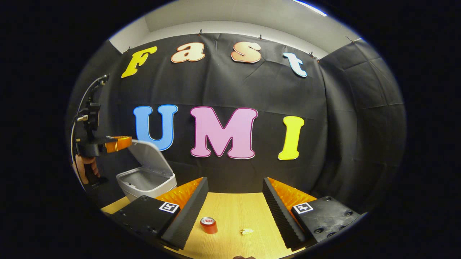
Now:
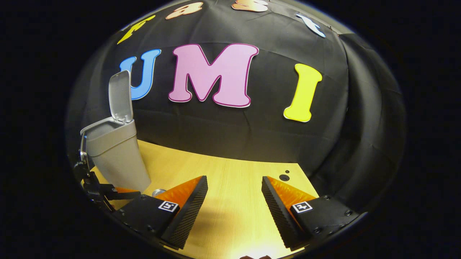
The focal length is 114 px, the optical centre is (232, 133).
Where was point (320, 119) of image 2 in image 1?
[306, 153]
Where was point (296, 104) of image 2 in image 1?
[287, 148]
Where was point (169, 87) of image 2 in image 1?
[190, 143]
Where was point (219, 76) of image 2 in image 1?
[231, 137]
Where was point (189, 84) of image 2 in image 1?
[208, 143]
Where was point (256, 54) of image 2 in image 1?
[256, 117]
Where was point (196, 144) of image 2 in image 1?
[214, 186]
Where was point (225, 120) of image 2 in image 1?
[237, 168]
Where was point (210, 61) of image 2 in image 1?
[223, 125]
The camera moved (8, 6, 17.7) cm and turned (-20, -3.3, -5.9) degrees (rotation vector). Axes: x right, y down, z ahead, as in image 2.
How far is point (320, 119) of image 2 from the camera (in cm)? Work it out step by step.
Match in image 1: (306, 153)
Lens distortion: too large to triangulate
Estimated depth ~ 42.2 cm
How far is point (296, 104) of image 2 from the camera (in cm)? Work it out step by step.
Match in image 1: (287, 148)
Lens distortion: too large to triangulate
Estimated depth ~ 39.9 cm
